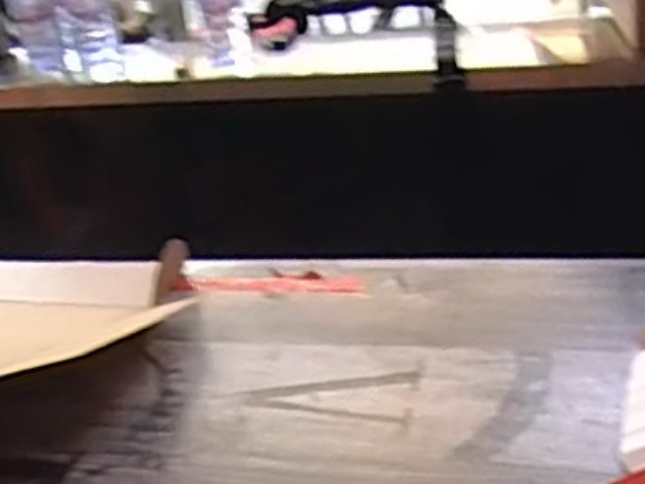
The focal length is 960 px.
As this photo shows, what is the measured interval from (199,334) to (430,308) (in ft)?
0.674

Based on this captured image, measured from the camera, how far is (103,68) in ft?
4.670

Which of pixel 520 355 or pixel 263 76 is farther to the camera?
pixel 263 76

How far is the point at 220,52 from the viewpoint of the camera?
133.2 cm

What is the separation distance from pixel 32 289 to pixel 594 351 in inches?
25.01

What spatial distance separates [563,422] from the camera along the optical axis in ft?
2.230

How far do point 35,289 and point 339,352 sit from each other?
0.442 meters

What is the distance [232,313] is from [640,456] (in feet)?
1.280

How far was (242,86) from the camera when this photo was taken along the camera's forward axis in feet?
4.244

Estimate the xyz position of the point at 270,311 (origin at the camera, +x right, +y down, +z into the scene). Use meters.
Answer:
(-0.047, 0.063, 0.868)

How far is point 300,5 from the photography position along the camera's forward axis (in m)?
1.546

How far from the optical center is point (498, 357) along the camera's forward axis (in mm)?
760

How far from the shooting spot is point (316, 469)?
670 mm

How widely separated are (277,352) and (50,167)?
204.8 cm

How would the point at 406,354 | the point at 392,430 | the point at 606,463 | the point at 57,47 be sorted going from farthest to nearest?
the point at 57,47 → the point at 406,354 → the point at 392,430 → the point at 606,463

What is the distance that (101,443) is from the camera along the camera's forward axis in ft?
2.400

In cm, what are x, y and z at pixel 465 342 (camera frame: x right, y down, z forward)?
(11.8, 8.3, 78.7)

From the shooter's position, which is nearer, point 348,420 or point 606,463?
point 606,463

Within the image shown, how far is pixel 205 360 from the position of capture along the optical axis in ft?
2.664

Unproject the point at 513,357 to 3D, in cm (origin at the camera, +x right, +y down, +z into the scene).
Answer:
(15.1, 9.2, 75.7)

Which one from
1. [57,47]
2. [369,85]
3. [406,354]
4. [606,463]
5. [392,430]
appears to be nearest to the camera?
[606,463]

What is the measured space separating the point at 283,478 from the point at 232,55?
0.772 metres

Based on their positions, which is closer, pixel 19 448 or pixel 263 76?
pixel 19 448
